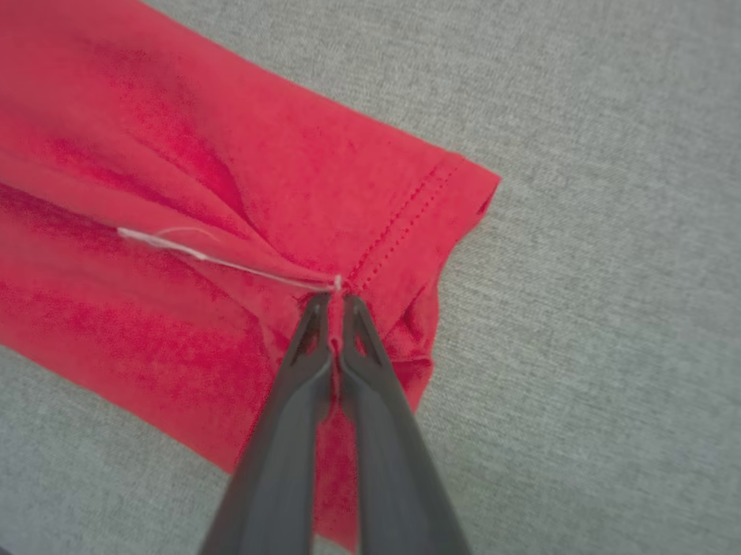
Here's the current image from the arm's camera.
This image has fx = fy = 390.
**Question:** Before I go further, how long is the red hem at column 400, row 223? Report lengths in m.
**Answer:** About 0.051 meters, I think.

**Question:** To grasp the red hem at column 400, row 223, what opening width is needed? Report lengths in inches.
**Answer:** Probably around 0.8 inches.

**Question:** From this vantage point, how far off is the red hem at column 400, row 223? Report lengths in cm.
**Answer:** About 11.4 centimeters from the camera.

